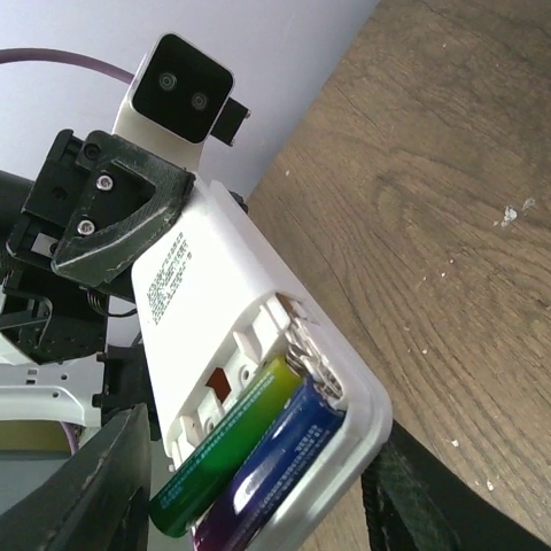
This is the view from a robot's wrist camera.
If the photo were cut along a vertical line running between the thin purple cylinder battery @ <303, 429> and the green battery @ <201, 479>, which piece would hold the green battery @ <201, 479>, the left or right one? Answer: Left.
If the thin purple cylinder battery @ <303, 429> were turned to face the green battery @ <201, 479>, would it be facing to the left or right in the photo? Answer: Left.
